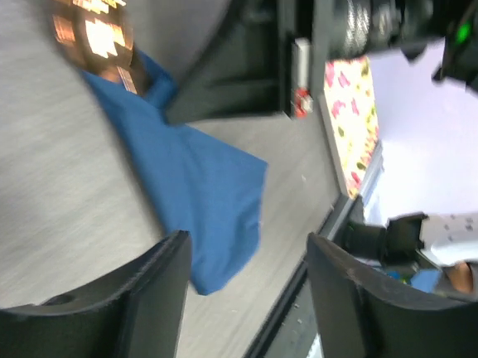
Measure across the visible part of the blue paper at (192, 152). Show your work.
Real size ≈ 19.2 cm
Endpoints: (142, 56), (248, 261)
Size in pixels = √((248 − 142)² + (261 − 56)²) = 231 px
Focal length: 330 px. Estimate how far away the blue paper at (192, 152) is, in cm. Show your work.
Depth = focal length × real size / size in pixels = 330 × 19.2 / 231 = 27.4 cm
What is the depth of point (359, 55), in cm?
21.4
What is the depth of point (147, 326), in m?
0.093
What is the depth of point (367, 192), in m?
0.687
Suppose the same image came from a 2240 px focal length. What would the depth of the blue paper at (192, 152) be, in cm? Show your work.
Depth = focal length × real size / size in pixels = 2240 × 19.2 / 231 = 186.2 cm
